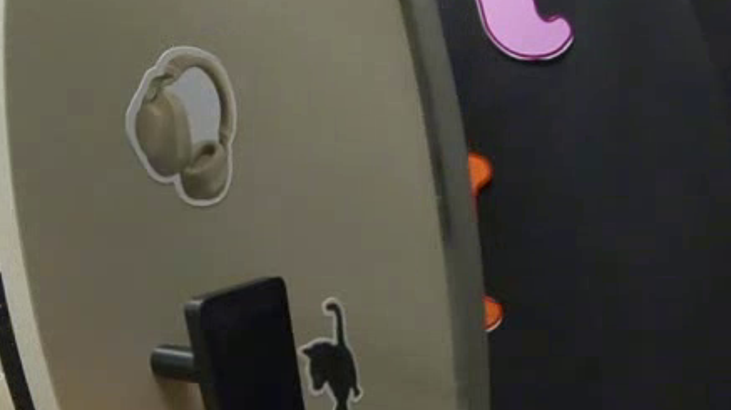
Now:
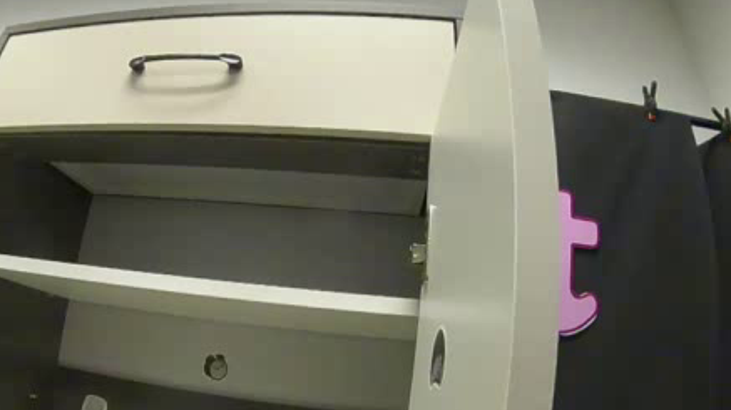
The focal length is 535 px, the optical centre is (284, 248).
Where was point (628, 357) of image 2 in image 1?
[619, 77]
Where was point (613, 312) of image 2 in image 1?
[589, 34]
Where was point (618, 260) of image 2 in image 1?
out of view
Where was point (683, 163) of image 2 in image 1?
out of view
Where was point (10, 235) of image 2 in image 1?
out of view
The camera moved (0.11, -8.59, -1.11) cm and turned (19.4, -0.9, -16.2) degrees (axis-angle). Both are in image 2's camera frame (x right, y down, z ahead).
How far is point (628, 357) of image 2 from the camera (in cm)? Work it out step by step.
Same point in image 1: (619, 77)
Lens distortion: too large to triangulate
Depth ≈ 67.8 cm
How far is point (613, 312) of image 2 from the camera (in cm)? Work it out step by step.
Same point in image 1: (589, 34)
Lens distortion: too large to triangulate
Depth ≈ 70.2 cm
